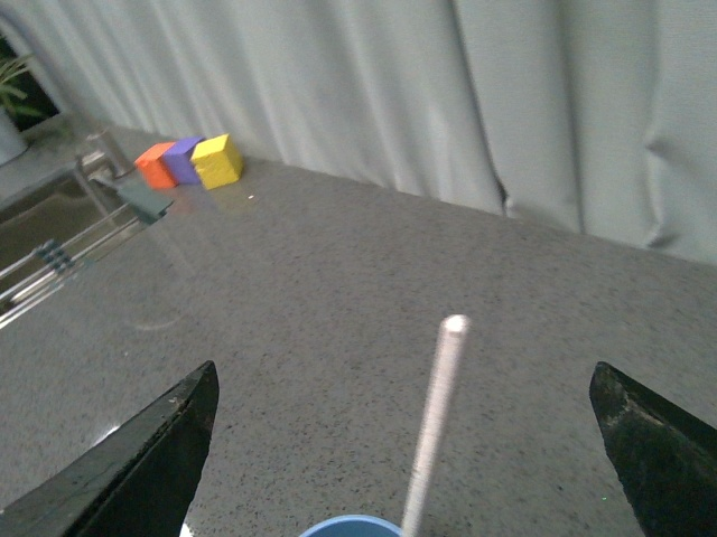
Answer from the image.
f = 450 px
How does the yellow block located at [217, 161] compare with the blue cup in distance from the camera? Answer farther or closer.
Answer: Farther.
Compared with the blue cup, which side is the yellow block located at [217, 161] on in the image, left or right?
Answer: Left.
Would the yellow block located at [217, 161] be too wide to fit between fingers spread 10 cm apart? Reply YES or NO.
Answer: NO.
Relative to the photo, should the yellow block located at [217, 161] be pushed down or up so it arrives at the blue cup?
Answer: Down.
